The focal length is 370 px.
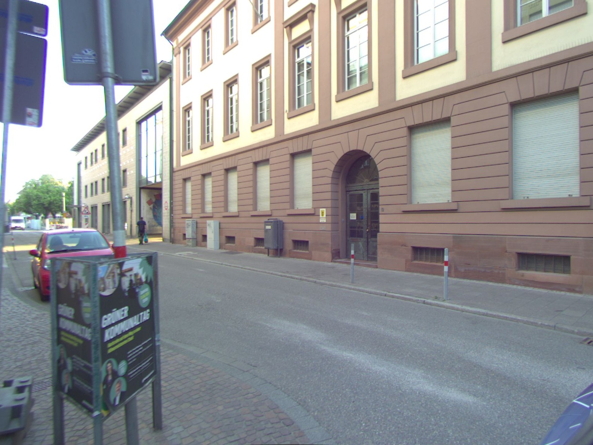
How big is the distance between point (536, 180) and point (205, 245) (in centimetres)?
1621

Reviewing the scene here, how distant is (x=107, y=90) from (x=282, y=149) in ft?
42.5

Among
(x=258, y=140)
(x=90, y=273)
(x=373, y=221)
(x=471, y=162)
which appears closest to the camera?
(x=90, y=273)

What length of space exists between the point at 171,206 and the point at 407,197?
18274mm

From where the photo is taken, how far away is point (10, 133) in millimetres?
2487

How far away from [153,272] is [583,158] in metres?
11.0

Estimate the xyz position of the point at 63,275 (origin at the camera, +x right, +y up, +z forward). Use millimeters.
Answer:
(-4754, -1039, 7431)

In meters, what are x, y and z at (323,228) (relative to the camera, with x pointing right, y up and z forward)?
(0.98, -0.22, 13.36)

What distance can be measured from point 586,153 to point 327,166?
24.4 ft

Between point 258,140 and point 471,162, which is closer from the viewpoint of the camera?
point 471,162

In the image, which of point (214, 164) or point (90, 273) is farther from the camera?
point (214, 164)

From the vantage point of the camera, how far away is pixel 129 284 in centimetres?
891

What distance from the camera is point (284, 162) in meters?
15.0

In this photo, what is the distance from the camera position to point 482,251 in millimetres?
9011

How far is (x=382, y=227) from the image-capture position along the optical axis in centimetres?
1135

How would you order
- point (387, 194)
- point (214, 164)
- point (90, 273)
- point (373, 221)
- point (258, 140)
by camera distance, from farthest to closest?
point (214, 164) → point (258, 140) → point (373, 221) → point (387, 194) → point (90, 273)

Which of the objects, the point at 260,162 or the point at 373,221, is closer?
the point at 373,221

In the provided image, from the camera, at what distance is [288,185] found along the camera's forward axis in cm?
1483

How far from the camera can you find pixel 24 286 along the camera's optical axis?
31.3ft

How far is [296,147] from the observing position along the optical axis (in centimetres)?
1444

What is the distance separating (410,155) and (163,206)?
64.7 ft

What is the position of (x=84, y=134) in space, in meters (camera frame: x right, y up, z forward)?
(-25.62, 10.28, 43.80)

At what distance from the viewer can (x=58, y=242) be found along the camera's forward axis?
8.98 m
